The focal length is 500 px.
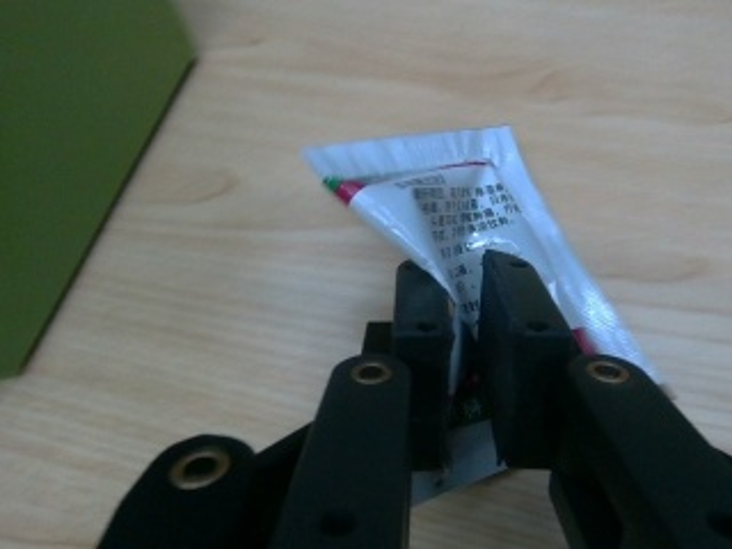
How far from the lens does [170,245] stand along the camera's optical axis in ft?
0.481

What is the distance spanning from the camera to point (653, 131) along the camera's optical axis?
0.482ft

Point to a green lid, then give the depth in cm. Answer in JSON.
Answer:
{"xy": [19, 172], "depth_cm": 12.2}

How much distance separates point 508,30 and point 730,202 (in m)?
0.096

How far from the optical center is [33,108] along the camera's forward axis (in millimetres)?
123

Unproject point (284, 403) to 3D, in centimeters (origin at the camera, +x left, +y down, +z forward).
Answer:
(1.9, 3.1, 12.1)

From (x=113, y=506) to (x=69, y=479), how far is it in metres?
0.013

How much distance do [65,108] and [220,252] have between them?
51 mm

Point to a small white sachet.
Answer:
[465, 207]

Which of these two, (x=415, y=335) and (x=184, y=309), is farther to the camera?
(x=184, y=309)

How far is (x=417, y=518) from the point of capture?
0.098 meters

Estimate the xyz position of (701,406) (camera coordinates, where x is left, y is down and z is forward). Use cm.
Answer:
(-7.8, 3.1, 10.8)

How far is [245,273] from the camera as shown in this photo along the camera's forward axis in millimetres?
139

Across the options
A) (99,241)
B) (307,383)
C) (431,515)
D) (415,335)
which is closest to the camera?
(415,335)

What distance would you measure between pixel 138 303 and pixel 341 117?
8.3 centimetres

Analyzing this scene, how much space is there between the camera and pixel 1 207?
119 mm

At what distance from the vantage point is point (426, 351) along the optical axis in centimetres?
7.5

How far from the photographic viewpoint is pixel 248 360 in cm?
12.7
